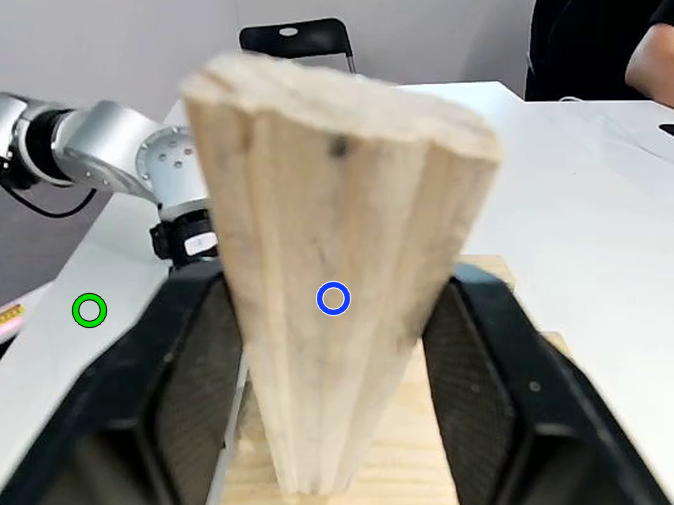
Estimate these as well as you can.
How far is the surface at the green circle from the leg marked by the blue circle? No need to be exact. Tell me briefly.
Looks like 34 cm.

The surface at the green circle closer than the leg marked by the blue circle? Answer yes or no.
no

